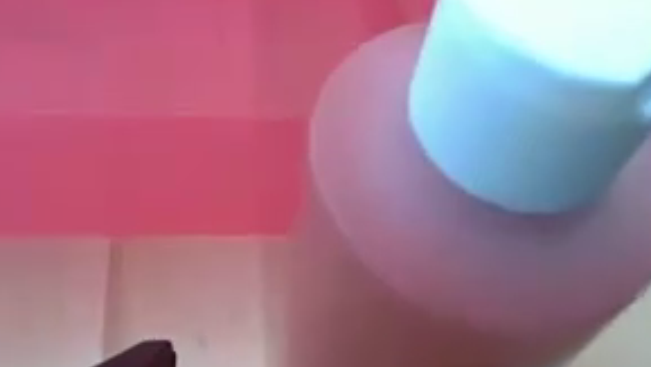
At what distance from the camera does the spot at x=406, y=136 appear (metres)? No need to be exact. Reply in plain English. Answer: Its depth is about 0.09 metres.
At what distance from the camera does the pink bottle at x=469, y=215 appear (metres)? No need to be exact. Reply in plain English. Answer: Its depth is about 0.08 metres.
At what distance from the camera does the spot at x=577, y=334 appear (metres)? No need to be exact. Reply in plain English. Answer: Its depth is about 0.09 metres.
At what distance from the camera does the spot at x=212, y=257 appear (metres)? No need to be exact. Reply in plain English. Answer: Its depth is about 0.23 metres.
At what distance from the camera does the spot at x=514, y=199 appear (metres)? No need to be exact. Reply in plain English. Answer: Its depth is about 0.08 metres.
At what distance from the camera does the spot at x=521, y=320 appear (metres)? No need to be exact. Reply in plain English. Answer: Its depth is about 0.08 metres.
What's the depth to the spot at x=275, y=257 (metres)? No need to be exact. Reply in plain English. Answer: 0.23 metres, roughly.
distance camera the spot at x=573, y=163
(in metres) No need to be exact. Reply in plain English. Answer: The spot at x=573, y=163 sits about 0.08 metres away.
